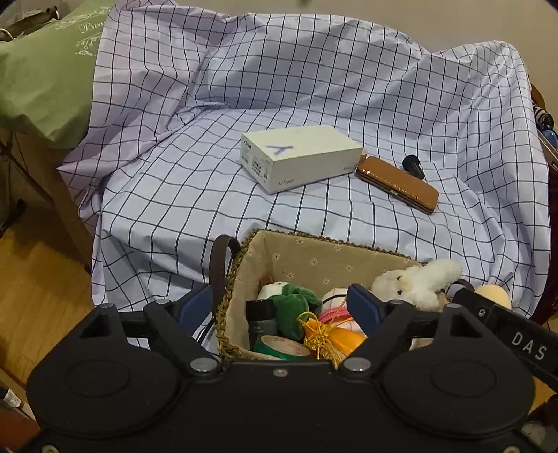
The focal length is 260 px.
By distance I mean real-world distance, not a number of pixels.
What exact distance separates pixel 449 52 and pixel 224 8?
56.3 cm

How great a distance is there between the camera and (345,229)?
1.074 ft

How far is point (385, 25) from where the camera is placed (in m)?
0.45

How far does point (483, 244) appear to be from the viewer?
34.9cm

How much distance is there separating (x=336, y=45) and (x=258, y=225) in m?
0.48

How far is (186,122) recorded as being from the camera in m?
0.46

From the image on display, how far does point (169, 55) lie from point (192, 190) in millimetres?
339

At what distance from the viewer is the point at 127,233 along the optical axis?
29.4cm

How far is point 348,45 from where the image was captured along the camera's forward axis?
1.561 feet

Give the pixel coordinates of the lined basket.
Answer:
(314, 258)

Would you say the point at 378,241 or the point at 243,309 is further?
the point at 378,241

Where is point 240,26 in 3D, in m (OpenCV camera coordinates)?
(-0.101, -0.488, 0.488)

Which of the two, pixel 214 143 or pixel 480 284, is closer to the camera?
pixel 480 284

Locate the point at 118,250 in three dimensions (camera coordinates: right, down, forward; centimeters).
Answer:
(-23.3, 3.3, 31.8)

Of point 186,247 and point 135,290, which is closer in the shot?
point 186,247

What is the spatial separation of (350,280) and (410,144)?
0.42 m

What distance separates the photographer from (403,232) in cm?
32.9

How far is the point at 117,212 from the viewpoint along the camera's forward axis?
12.06 inches
